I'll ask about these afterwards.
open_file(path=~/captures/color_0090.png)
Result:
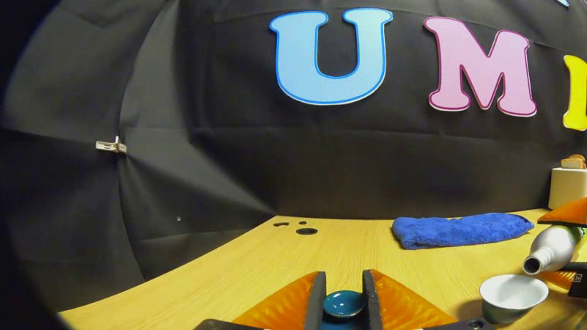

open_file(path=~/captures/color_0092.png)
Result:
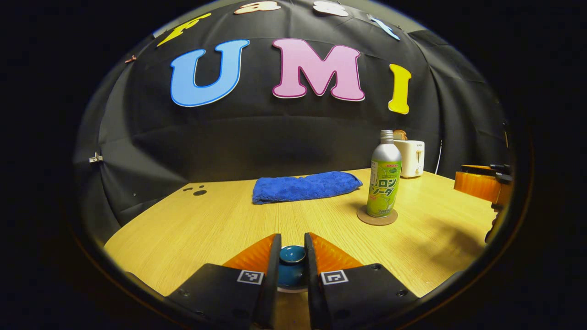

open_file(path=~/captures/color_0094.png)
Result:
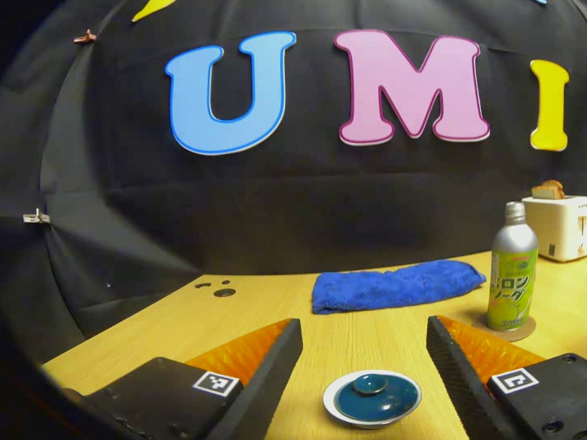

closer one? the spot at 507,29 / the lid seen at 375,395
lid seen at 375,395
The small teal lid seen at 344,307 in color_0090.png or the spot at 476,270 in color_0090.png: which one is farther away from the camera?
spot at 476,270 in color_0090.png
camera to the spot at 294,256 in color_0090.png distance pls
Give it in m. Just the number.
0.416
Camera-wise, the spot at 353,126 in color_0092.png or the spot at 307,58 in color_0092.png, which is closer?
spot at 307,58 in color_0092.png
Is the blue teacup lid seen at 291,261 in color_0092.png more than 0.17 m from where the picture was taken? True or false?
false
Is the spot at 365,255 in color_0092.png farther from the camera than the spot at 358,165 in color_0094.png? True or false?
false
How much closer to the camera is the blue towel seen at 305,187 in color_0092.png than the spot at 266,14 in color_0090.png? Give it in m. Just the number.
0.137
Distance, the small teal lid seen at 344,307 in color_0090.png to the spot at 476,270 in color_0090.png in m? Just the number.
0.324
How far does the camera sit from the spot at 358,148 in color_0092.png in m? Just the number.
0.588
